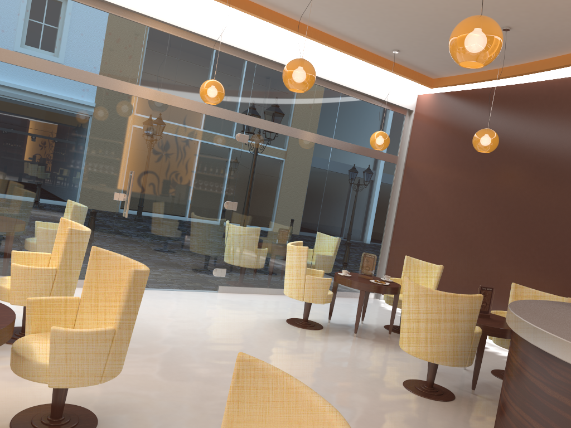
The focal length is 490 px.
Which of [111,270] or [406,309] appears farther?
[406,309]

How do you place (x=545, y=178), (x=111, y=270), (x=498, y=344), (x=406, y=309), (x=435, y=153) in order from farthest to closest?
(x=435, y=153)
(x=545, y=178)
(x=498, y=344)
(x=406, y=309)
(x=111, y=270)

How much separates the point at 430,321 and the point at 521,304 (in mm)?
985

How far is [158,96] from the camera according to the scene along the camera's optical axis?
254 inches

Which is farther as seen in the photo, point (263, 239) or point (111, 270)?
point (263, 239)

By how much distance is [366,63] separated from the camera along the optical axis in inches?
310

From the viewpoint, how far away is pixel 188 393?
144 inches

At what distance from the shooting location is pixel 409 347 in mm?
4465

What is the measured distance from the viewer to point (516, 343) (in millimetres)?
3009

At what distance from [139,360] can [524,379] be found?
2913 millimetres

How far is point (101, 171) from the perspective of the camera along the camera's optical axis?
6180 mm

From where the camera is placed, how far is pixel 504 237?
718 cm

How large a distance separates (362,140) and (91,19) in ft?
15.1

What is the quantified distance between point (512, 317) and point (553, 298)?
309 cm

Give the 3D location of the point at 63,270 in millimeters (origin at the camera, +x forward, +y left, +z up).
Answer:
(4040, 1815, -462)

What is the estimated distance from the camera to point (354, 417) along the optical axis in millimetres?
3751

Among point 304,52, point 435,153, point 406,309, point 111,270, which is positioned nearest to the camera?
point 111,270

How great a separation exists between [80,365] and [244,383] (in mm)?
1443

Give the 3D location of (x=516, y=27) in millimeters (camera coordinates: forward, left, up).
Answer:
(5852, -2729, 2207)

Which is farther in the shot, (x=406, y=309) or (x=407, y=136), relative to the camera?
(x=407, y=136)

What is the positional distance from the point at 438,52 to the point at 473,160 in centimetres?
181

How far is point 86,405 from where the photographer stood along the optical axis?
126 inches

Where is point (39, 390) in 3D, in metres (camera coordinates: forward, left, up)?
(3.30, 1.64, -1.18)
